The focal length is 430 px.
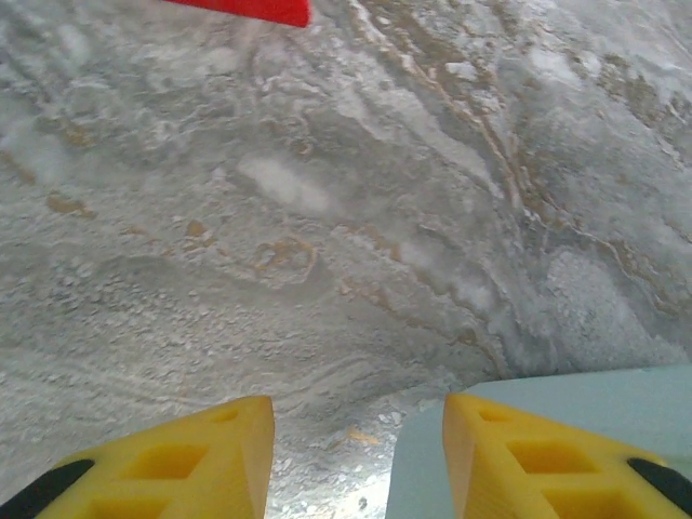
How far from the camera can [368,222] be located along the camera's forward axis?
15.9 cm

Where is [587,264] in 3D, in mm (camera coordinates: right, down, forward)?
(123, 2, 220)

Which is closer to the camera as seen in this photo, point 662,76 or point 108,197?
point 108,197

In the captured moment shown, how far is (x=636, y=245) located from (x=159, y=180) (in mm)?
250

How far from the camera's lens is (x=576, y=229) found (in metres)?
0.216

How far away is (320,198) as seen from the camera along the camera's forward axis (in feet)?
0.493

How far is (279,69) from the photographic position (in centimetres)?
14.4

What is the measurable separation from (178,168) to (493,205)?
131 mm

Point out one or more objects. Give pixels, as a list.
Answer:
- box [616,395]

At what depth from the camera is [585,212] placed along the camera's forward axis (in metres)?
0.220

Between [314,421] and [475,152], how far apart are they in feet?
0.421

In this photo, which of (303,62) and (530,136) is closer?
(303,62)

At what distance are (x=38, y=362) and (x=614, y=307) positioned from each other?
0.257m

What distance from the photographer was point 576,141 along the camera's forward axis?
0.716ft

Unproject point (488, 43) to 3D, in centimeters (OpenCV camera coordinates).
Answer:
(6.2, -9.8, 19.0)

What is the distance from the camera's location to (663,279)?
0.254 meters

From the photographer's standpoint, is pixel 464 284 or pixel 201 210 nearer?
pixel 201 210

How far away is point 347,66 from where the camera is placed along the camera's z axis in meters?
0.157
